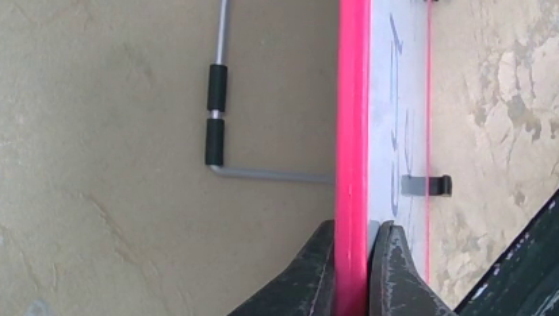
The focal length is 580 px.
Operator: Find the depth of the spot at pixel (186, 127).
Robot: Depth: 0.335 m.
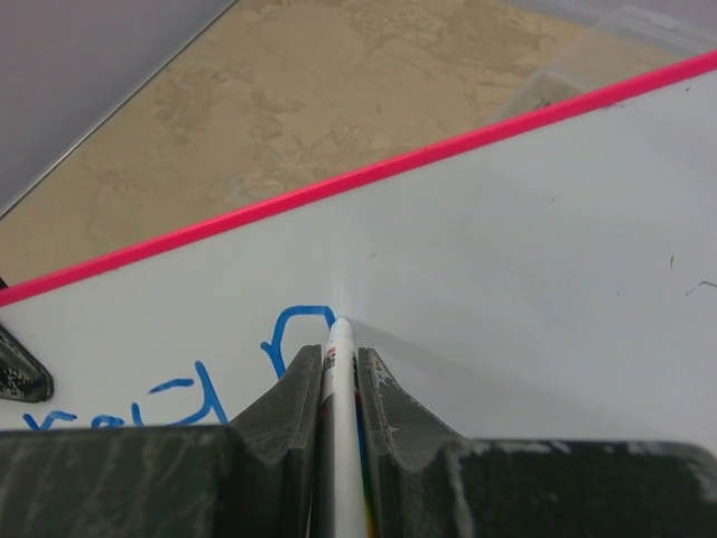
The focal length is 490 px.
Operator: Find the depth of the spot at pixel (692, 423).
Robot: Depth: 0.199 m.
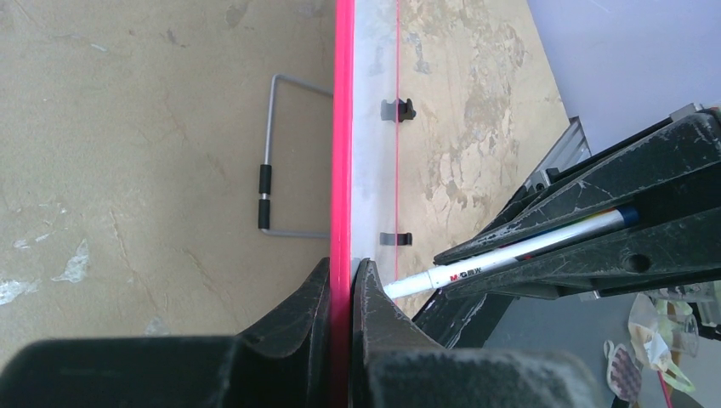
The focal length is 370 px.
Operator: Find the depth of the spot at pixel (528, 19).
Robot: Depth: 0.695 m.
